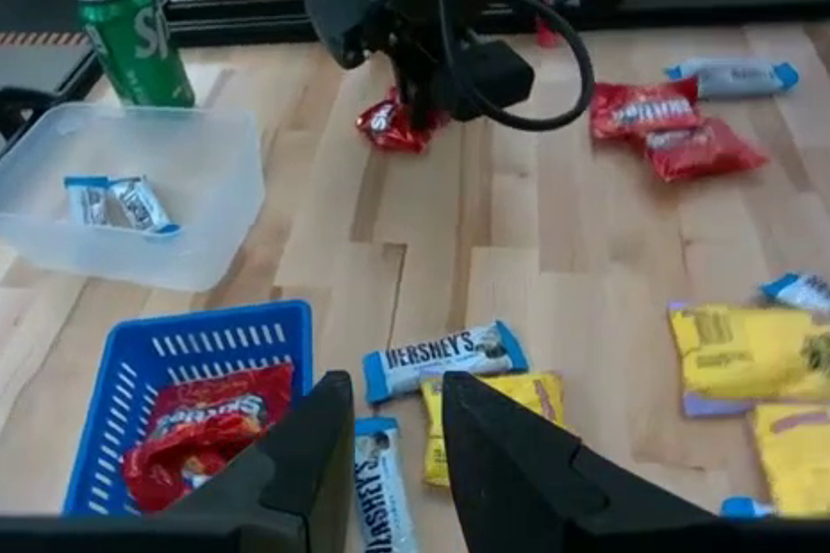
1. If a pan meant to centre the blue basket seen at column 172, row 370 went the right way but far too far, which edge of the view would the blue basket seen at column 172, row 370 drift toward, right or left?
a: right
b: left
a
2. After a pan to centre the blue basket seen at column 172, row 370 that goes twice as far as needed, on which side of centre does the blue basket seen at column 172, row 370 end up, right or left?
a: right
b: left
a
